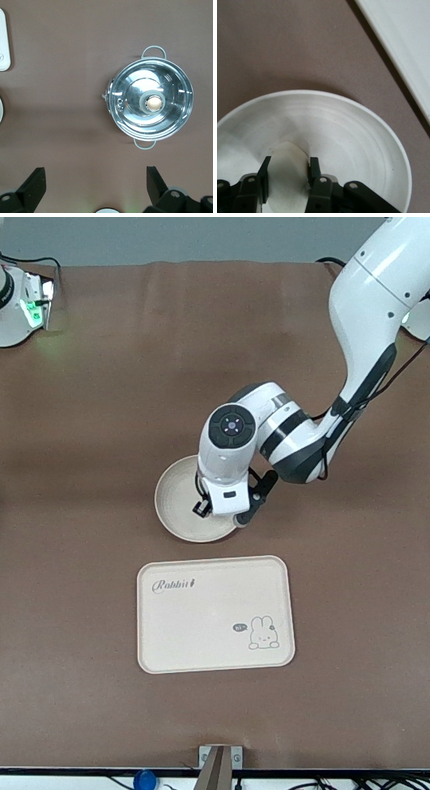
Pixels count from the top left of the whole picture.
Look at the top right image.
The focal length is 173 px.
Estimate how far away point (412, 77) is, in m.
0.149
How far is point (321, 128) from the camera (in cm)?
16.2
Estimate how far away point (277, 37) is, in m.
0.144
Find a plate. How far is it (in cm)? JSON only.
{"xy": [349, 128], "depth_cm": 16.0}
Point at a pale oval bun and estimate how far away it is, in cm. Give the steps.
Location: (288, 171)
Endpoints: (268, 176), (307, 178)
Span in pixels = √((307 − 268)² + (178 − 176)²) = 39 px
Actual span ≈ 3.0 cm
Depth = focal length × actual span ÷ span in pixels = 173 × 3.0 ÷ 39 = 13.3 cm
